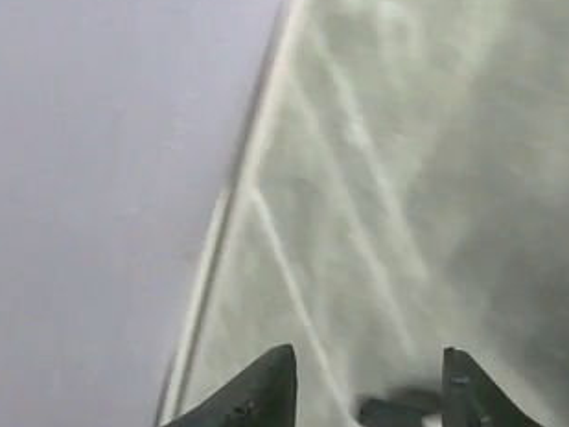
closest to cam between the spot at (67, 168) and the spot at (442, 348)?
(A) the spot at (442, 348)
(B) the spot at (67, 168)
A
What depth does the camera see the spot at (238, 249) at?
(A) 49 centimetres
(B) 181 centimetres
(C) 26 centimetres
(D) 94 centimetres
C
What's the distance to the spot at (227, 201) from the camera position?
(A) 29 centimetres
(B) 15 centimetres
A
